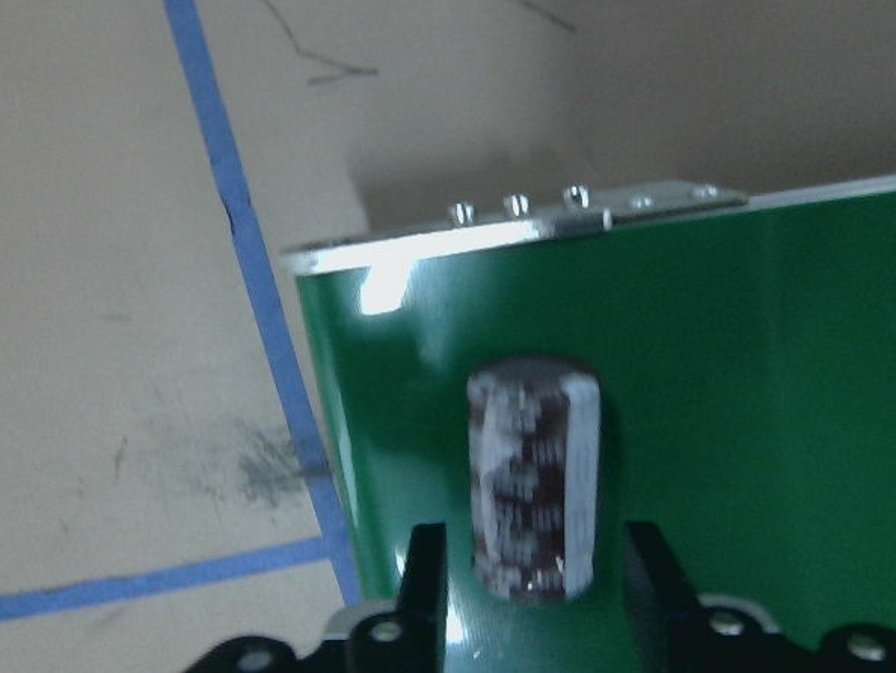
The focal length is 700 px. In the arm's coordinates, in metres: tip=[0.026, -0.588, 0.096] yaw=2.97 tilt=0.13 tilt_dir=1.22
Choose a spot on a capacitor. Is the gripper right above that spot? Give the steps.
Capacitor: at (533, 406)
Spot straight below the gripper: (529, 524)
Offset right in the picture ≈ 0.001 m
Offset up in the picture ≈ 0.032 m
Picture right, in the arm's axes = (cos(yaw), sin(yaw)) = (cos(2.97), sin(2.97)) = (-0.985, 0.171)
Picture up, in the arm's axes = (-sin(yaw), cos(yaw)) = (-0.171, -0.985)
Move = offset right * picture right + offset up * picture up = 0.001 * (-0.985, 0.171) + 0.032 * (-0.171, -0.985) = (-0.006, -0.031) m
New position = tip + move = (0.026, -0.588) + (-0.006, -0.031) = (0.020, -0.619) m
Distance to move = sqrt((-0.006)^2 + (-0.031)^2) = 0.032 m
Lined up (within 0.02 m)? 0.032 >= 0.02, so no
